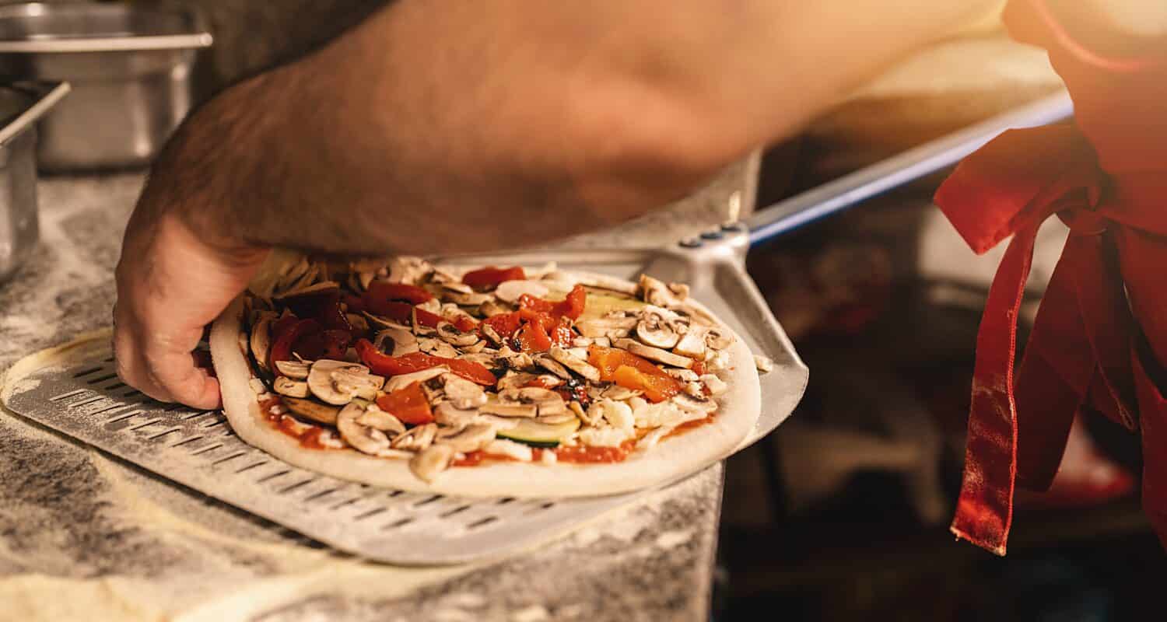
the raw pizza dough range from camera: 0.711 meters
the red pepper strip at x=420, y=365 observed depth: 0.786 meters
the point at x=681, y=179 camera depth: 0.601 meters
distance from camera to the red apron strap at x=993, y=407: 0.790 meters
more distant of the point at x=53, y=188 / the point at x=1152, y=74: the point at x=53, y=188
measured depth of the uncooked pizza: 0.783 meters
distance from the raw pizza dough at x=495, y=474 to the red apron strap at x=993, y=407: 0.287 meters
